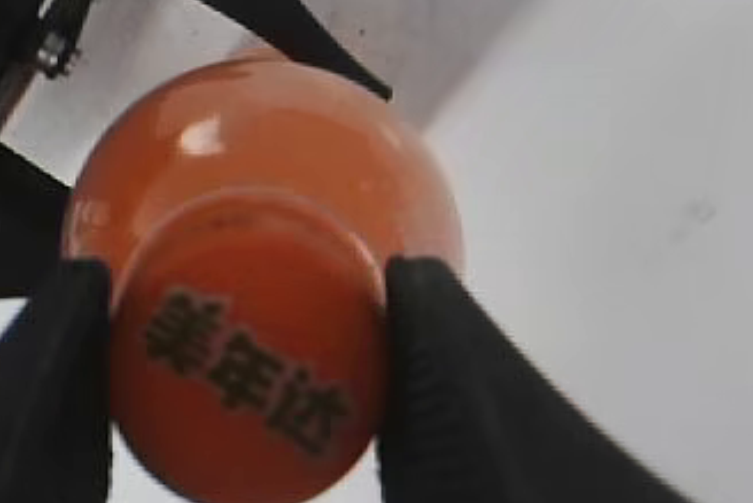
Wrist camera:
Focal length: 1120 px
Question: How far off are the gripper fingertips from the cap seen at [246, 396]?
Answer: Approx. 0.7 cm.

